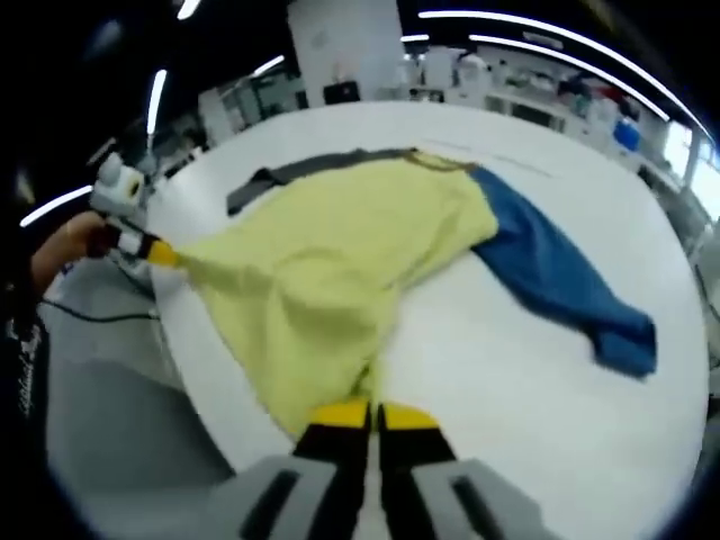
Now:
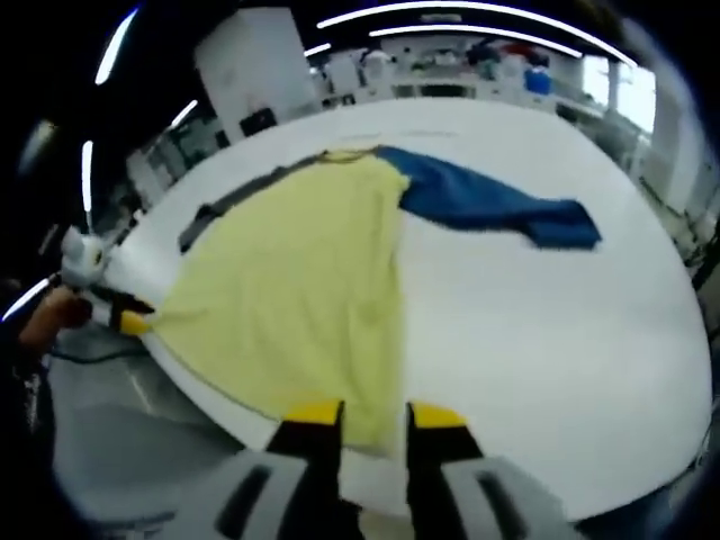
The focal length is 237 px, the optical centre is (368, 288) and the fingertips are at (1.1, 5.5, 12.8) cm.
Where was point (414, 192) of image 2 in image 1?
[497, 242]
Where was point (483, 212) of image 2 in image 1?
[564, 301]
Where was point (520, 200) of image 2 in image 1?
[607, 302]
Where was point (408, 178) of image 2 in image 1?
[497, 220]
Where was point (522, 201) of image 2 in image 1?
[610, 304]
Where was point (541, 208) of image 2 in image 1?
[625, 321]
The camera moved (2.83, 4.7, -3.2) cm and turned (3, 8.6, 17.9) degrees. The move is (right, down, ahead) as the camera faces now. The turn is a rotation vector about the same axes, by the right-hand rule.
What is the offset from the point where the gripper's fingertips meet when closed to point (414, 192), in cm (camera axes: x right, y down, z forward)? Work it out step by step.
Match in image 1: (497, 242)
Lens distortion: significant, but it mostly cancels in the depth
Corrected for the turn = (497, 242) rotated by (-3, -8.6, -17.9) degrees = (437, 228)
Shift in y = 228 − 192 = 36 px
Pixels from centre = 228 − 288 = -60 px
Depth = (focal length × move down − pixels from centre × move ahead) ÷ shift = (237 × 4.7 − (-60) × (-3.2)) ÷ 36 = (1113.9 − 192) ÷ 36 = 921.9 ÷ 36 = 25.6 cm
Right of the camera ≈ 5.3 cm
Down from the camera ≈ -11.1 cm
From the fingertips = (right, down, depth) − fingertips = (5.3, -11.1, 25.6) − (1.1, 5.5, 12.8) = (4.2, -16.6, 12.8) cm
Between the fingers? no
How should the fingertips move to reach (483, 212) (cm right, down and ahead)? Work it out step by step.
Match in image 1: (564, 301)
Lens distortion: significant, but it mostly cancels in the depth
Corrected for the turn = (564, 301) rotated by (-3, -8.6, -17.9) degrees = (508, 262)
Shift in y = 262 − 212 = 50 px
Pixels from centre = 262 − 288 = -26 px
Depth = (focal length × move down − pixels from centre × move ahead) ÷ shift = (237 × 4.7 − (-26) × (-3.2)) ÷ 50 = (1113.9 − 83.2) ÷ 50 = 1030.7 ÷ 50 = 20.6 cm
Right of the camera ≈ 11.3 cm
Down from the camera ≈ -7.6 cm
From the fingertips = (right, down, depth) − fingertips = (11.3, -7.6, 20.6) − (1.1, 5.5, 12.8) = (10.2, -13.1, 7.8) cm
Between the fingers? no
